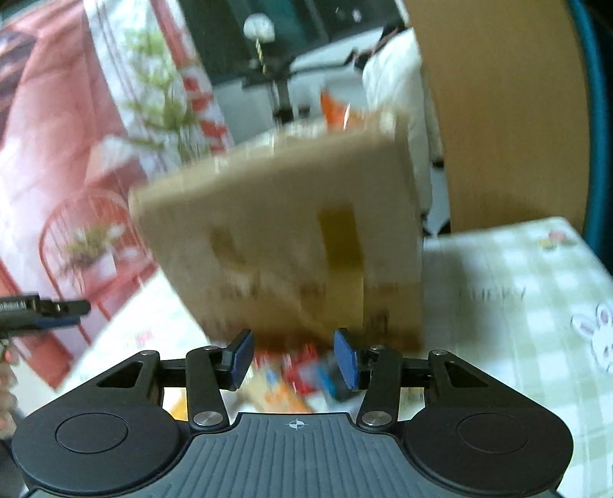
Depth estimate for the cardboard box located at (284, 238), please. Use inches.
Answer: approx. 8.7 inches
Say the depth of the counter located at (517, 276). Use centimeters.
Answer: approx. 27.1 centimeters
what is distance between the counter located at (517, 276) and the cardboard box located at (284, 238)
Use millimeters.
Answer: approx. 282 millimeters
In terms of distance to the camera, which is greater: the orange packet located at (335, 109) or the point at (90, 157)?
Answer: the point at (90, 157)
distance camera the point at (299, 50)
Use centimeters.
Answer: approx. 129.3 centimeters
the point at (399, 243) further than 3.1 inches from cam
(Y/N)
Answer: Y
